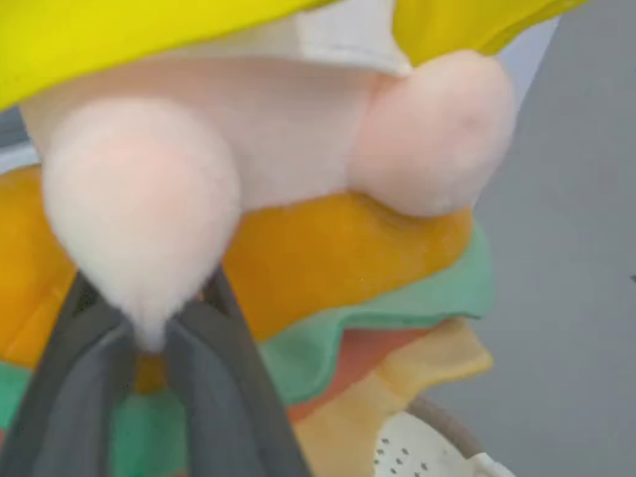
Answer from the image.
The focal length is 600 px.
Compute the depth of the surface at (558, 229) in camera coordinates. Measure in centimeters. 69.1 cm
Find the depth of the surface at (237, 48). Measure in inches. 3.3 in
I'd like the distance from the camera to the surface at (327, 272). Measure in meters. 0.111 m
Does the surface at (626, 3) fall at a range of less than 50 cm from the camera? No
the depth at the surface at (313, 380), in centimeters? 9.8 cm
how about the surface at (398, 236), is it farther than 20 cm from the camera No
